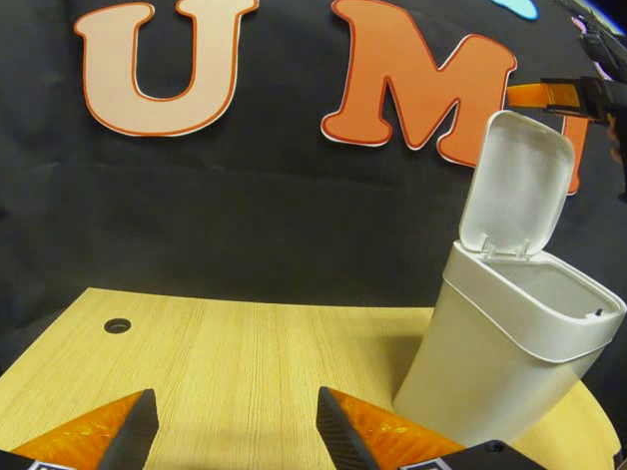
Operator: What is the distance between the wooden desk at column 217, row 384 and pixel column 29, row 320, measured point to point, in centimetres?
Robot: 42.7 cm
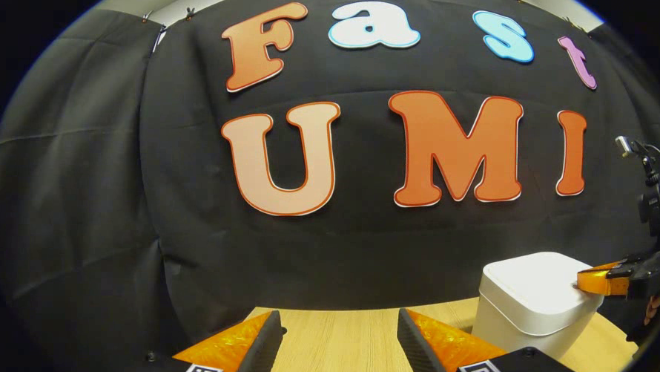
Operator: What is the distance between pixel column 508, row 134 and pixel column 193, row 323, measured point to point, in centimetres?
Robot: 106.6 cm
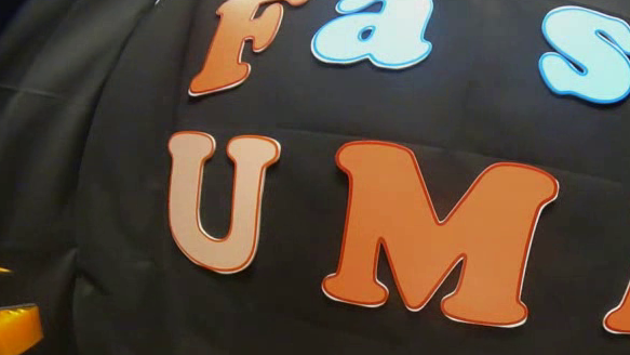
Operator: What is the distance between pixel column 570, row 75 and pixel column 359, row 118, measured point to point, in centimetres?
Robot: 36.2 cm
